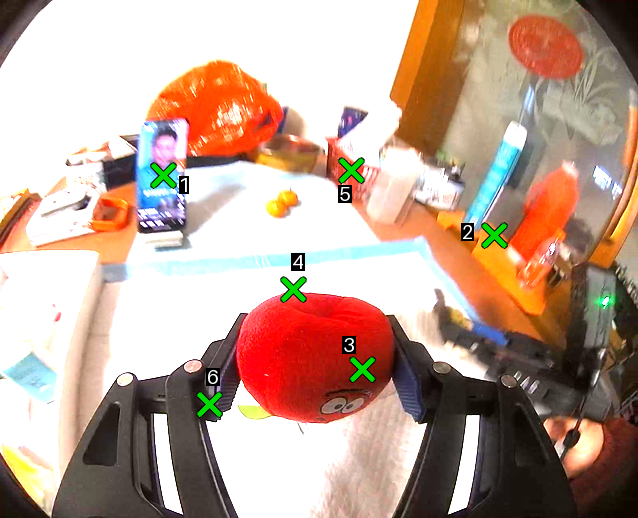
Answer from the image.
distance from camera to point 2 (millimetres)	631
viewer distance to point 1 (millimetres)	270
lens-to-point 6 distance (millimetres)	61
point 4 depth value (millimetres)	295
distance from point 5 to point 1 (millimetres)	360
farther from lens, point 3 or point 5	point 5
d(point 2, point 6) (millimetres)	837
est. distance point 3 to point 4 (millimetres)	221
